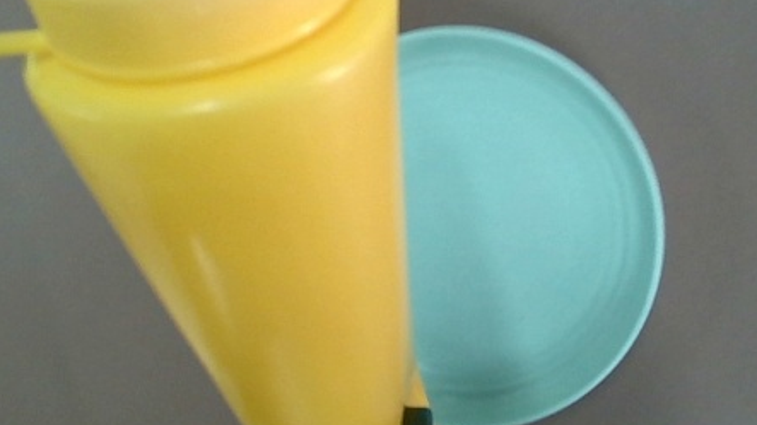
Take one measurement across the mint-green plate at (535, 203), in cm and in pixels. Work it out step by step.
Actual size: about 18.0 cm
Edge pixels: (525, 38), (545, 414)
Apparent size = sqrt((545 - 525)^2 + (414 - 38)^2) = 377 px
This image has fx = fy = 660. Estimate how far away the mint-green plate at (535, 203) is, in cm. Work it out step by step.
Depth = focal length * actual size / apparent size = 660 * 18.0 / 377 = 31.5 cm
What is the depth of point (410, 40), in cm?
31.7
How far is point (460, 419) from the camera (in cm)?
33.6
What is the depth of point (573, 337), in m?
0.326
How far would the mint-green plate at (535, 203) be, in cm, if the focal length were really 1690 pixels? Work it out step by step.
Depth = focal length * actual size / apparent size = 1690 * 18.0 / 377 = 80.7 cm
